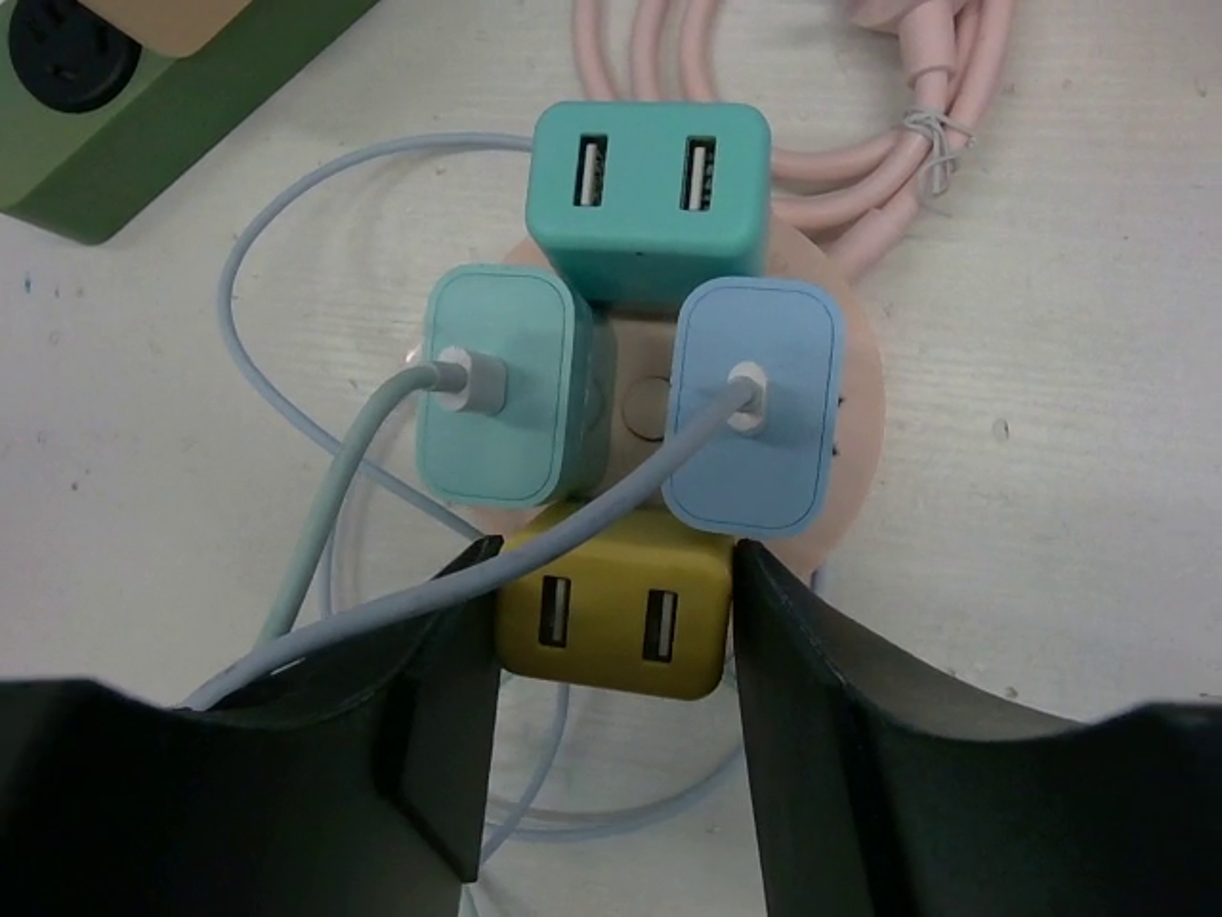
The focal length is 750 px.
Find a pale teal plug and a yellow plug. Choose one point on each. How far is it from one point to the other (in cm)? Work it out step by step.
Pale teal plug: at (646, 199), depth ≈ 12.3 cm
Yellow plug: at (631, 612), depth ≈ 12.4 cm
Offset across the image ≈ 6.8 cm
Depth offset = 12.4 - 12.3 = 0.1 cm
Straight-line distance = √(offset across the image² + depth offset²) = √(6.8² + 0.1²) = 6.8 cm
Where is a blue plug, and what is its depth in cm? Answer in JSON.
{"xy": [753, 486], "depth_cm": 12.4}
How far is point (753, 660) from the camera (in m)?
0.090
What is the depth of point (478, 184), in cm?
20.5
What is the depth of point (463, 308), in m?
0.133
